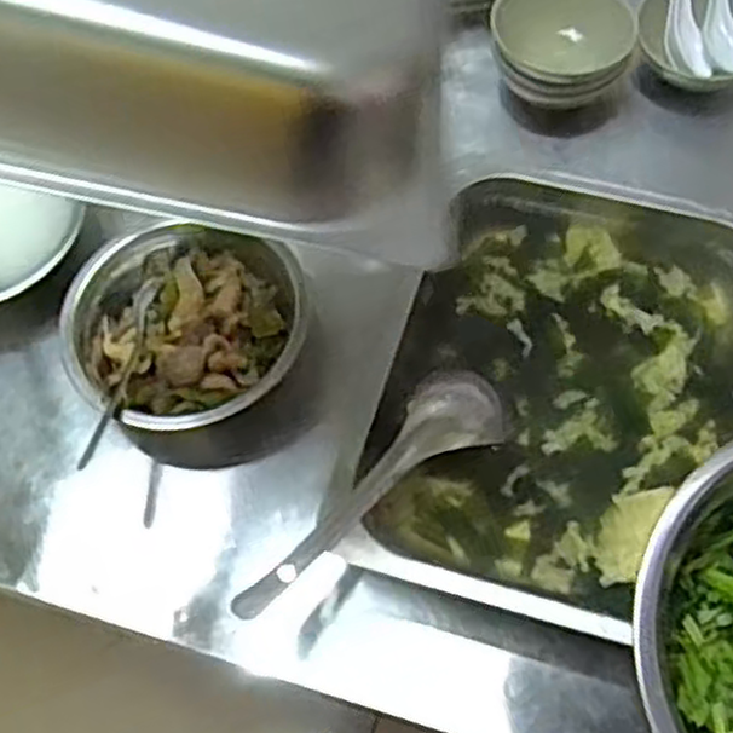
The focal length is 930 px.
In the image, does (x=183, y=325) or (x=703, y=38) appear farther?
(x=703, y=38)

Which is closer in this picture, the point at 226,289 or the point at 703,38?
the point at 226,289

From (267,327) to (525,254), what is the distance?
203mm

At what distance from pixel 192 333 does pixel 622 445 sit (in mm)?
312

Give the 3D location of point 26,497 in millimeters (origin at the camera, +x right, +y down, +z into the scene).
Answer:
(-237, 91, 672)

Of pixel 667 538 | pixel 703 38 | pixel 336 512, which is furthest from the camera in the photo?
pixel 703 38

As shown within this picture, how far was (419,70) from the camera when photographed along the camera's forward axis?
1.196 feet

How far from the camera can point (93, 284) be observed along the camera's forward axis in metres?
0.687

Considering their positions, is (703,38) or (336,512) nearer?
(336,512)

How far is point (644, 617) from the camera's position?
326mm

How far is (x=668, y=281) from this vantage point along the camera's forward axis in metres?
0.680

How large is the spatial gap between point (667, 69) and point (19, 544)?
24.72 inches

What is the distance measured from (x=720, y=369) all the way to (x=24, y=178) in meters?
0.484

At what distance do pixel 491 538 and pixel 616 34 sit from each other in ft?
1.389

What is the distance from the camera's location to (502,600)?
556 millimetres

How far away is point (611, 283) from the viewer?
0.688 meters

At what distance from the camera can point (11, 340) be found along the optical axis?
2.386ft

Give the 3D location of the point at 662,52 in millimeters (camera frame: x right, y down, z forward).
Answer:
(252, -268, 767)

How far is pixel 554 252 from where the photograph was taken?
0.702 meters

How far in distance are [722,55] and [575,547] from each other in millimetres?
441

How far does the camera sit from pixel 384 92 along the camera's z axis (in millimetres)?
350

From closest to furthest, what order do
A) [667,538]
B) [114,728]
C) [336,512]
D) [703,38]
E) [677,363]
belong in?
[667,538] → [336,512] → [677,363] → [703,38] → [114,728]

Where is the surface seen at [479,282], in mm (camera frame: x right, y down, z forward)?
(85, -63, 691)
